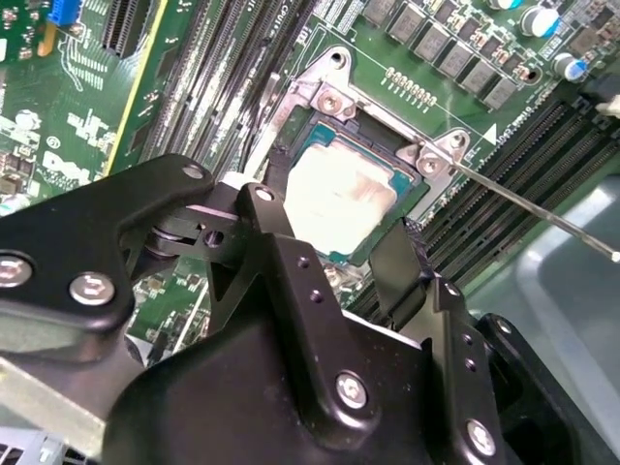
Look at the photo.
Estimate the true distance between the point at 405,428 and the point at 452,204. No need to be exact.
~0.12 m
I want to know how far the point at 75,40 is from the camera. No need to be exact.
~0.13 m
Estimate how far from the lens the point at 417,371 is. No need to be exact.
~0.08 m
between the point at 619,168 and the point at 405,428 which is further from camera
the point at 619,168
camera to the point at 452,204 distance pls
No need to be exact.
~0.16 m
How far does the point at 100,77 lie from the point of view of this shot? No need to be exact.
~0.14 m
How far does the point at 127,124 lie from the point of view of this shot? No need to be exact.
~0.12 m
